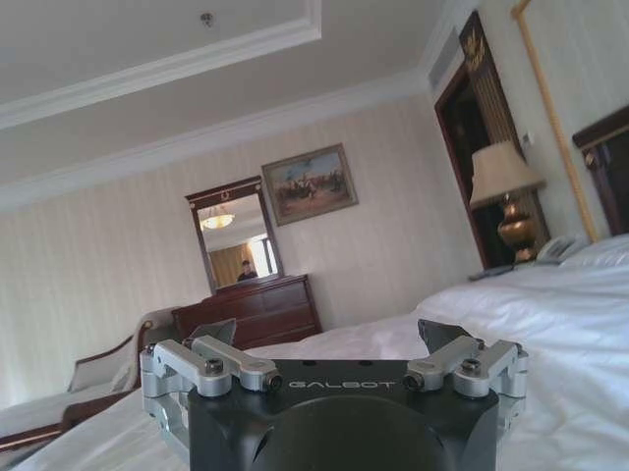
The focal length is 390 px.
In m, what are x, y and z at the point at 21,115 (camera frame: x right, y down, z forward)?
(-2.072, -0.885, 2.736)

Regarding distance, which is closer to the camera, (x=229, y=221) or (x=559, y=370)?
(x=559, y=370)

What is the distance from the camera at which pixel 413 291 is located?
3.48 meters

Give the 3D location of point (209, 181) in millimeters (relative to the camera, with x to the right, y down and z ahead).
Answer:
(-950, -545, 3649)

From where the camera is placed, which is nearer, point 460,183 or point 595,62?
point 595,62

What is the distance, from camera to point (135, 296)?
11.757 ft

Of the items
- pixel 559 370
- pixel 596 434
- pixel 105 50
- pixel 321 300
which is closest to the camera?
pixel 596 434

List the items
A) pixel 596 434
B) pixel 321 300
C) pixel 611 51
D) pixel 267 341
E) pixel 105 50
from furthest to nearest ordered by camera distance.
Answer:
pixel 321 300, pixel 267 341, pixel 105 50, pixel 611 51, pixel 596 434

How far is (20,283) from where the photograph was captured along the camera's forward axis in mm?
3623

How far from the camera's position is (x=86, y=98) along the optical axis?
2733mm

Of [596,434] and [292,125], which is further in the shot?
[292,125]

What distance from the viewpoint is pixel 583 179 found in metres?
1.93

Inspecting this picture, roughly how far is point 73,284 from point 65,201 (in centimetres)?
80.0

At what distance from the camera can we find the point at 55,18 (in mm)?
2094

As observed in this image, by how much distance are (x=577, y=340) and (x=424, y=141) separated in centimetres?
317.5

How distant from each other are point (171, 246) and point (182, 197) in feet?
1.56

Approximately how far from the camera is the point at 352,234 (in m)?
3.55

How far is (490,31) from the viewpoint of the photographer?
7.779 feet

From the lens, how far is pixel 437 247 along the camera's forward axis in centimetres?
349.9

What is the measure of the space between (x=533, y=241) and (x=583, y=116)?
2.371 feet

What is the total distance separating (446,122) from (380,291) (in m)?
1.63

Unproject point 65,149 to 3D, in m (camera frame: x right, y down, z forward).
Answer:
(-2.127, -0.773, 3.317)

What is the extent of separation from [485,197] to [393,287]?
145.5cm
